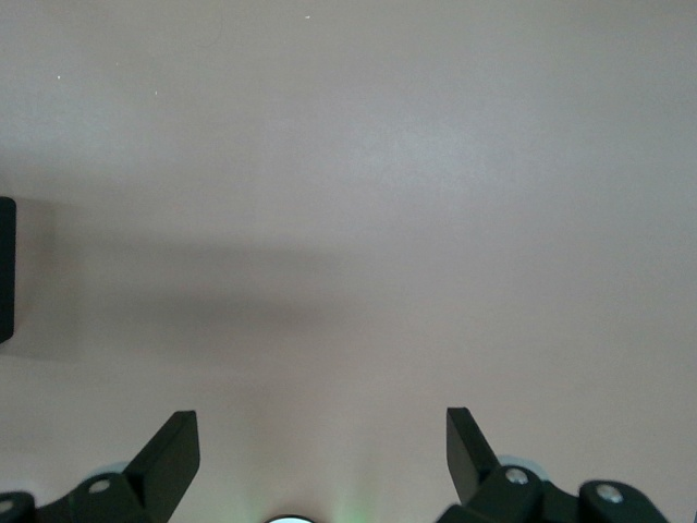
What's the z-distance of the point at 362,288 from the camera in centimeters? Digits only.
64.2
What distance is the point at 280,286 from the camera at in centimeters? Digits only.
64.2
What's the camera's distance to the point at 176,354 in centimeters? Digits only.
66.4
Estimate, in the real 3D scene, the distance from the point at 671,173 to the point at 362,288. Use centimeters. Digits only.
48.1
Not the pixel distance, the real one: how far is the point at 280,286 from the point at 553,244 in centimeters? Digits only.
41.5
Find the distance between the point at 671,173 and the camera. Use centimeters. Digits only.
60.7
